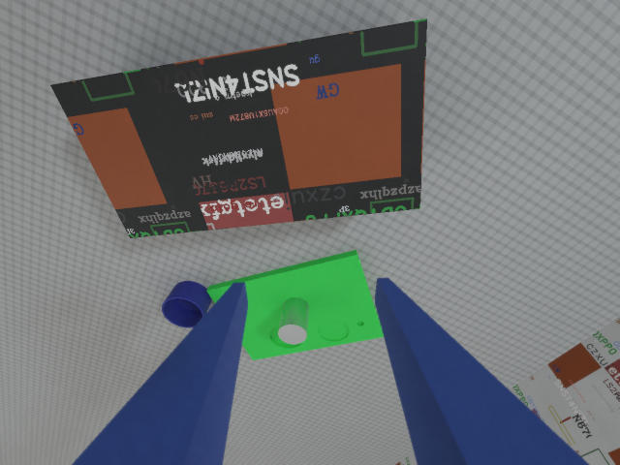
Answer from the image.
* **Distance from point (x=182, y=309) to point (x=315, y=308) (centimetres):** 16.9 cm
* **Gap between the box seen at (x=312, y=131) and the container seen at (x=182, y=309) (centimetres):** 10.9 cm
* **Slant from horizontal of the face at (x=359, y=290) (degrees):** 0°
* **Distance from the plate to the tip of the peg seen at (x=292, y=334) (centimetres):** 4.2 cm
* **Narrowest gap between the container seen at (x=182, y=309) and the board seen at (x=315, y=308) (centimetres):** 0.4 cm
